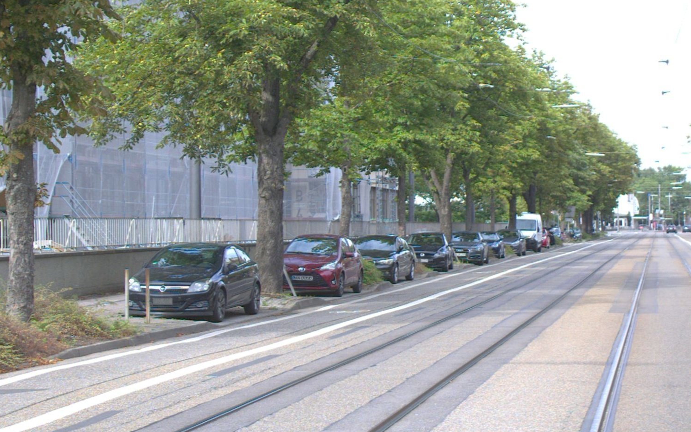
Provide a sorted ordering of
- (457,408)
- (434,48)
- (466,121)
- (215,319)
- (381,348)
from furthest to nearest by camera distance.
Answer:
(466,121) → (434,48) → (215,319) → (381,348) → (457,408)

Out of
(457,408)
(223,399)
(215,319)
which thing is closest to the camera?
(457,408)

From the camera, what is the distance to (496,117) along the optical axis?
217 ft

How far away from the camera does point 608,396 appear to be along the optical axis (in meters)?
14.2

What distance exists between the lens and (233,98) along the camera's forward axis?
30.2m

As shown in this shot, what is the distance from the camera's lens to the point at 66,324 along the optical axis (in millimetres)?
21656

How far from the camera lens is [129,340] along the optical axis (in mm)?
22409

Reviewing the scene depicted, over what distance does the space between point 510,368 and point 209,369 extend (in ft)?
10.8

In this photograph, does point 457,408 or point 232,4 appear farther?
point 232,4

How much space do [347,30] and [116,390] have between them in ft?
65.8

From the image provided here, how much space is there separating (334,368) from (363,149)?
27492mm

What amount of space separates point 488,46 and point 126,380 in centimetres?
4631

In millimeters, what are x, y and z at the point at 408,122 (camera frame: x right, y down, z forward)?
(2150, -3169, 54081)

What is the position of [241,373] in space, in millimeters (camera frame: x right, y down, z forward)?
(-1093, 1649, 16671)

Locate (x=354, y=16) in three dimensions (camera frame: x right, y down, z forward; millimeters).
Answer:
(168, -3938, 31562)

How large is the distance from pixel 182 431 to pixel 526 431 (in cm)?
259

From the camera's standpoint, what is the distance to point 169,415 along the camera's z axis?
43.5 ft

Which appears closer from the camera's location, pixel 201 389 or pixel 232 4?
pixel 201 389

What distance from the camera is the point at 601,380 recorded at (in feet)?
51.5

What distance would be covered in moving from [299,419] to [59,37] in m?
10.0

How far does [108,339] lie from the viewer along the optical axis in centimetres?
2216

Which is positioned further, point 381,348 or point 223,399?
point 381,348

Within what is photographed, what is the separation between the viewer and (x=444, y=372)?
1682 cm
